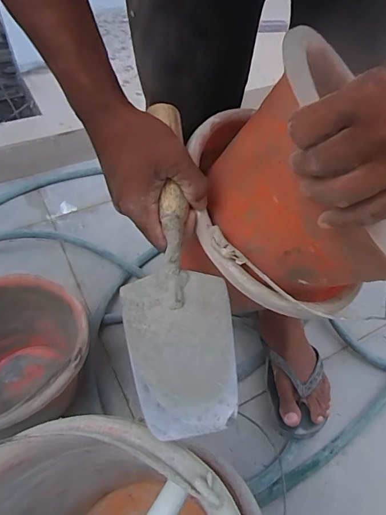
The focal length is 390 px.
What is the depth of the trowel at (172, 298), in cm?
33.3
